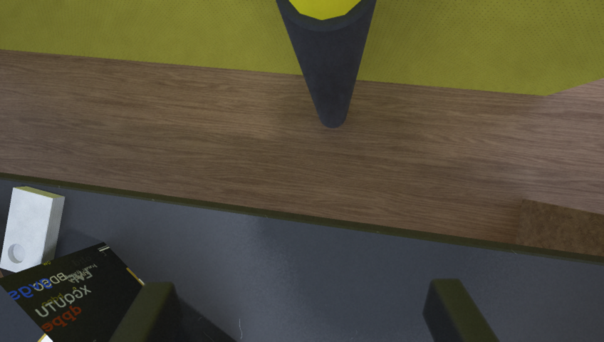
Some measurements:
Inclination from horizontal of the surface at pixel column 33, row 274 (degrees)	90 deg
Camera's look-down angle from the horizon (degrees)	83 deg
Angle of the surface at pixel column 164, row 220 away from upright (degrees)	90 deg
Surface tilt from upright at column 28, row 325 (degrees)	90 deg
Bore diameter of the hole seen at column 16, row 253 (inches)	0.8 inches
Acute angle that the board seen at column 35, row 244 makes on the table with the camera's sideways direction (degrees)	77 deg
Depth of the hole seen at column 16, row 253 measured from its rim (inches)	0.2 inches
